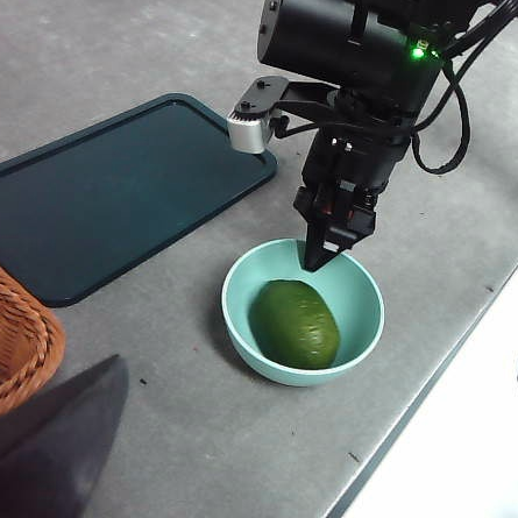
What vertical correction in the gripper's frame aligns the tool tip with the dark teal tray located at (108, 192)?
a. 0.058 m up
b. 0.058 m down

b

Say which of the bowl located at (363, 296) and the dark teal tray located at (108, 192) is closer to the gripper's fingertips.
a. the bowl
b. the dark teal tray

a

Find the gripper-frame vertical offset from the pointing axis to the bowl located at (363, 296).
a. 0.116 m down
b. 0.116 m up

a

